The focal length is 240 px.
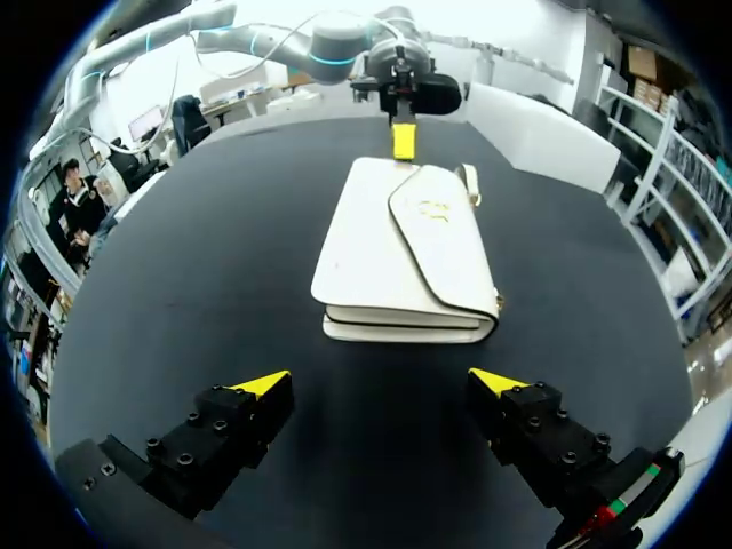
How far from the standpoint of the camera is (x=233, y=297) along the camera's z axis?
21.8cm

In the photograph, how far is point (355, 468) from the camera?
135mm

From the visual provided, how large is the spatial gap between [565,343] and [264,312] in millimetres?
299

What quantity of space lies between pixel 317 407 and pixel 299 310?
0.292ft

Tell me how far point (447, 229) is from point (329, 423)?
0.583ft

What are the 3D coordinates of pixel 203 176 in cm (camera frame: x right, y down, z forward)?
(-40.3, -24.8, 40.8)

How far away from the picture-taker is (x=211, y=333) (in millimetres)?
193

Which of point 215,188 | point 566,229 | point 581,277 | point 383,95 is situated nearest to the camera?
point 581,277

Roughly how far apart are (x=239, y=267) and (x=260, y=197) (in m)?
0.146

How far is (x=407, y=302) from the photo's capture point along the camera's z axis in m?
0.152

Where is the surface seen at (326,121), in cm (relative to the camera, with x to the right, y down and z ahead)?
(-15.0, -46.8, 57.3)

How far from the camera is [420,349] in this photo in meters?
0.191

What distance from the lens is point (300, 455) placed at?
0.452ft

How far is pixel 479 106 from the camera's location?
0.510 metres

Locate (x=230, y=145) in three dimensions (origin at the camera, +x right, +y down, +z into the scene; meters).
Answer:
(-0.431, -0.404, 0.523)

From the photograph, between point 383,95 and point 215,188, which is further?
point 215,188

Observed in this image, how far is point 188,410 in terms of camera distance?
145mm

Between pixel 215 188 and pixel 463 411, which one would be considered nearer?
pixel 463 411

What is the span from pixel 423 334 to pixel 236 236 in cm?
26.1

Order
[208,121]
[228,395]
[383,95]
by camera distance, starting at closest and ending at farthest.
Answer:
[228,395]
[383,95]
[208,121]

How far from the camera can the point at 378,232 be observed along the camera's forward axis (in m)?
0.187

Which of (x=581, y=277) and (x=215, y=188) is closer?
(x=581, y=277)

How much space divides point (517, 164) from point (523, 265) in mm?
303
